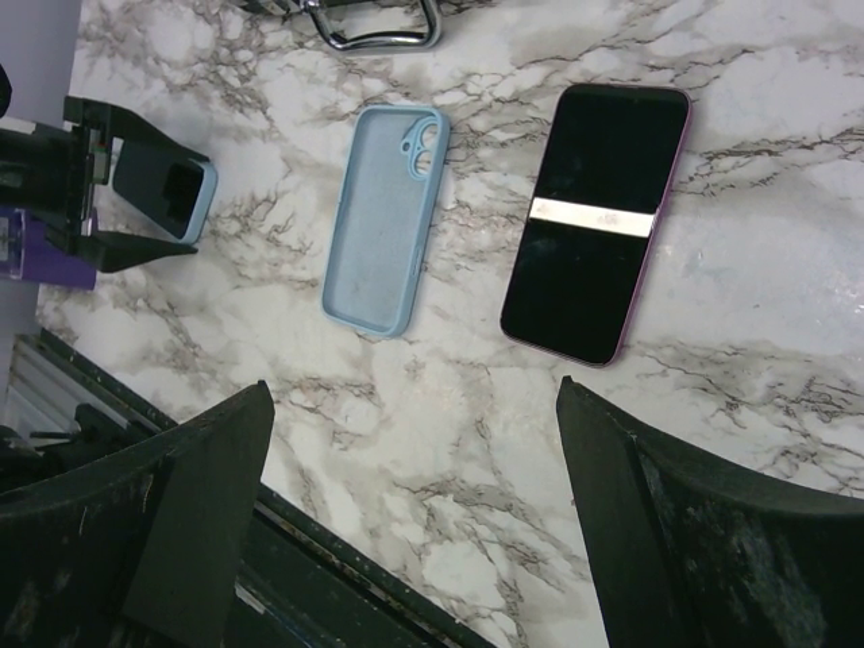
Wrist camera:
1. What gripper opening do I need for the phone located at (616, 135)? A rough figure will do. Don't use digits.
seven centimetres
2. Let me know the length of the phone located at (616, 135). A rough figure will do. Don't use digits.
fourteen centimetres
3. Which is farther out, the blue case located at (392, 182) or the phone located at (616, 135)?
the blue case
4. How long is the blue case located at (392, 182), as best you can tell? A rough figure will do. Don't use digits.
fifteen centimetres
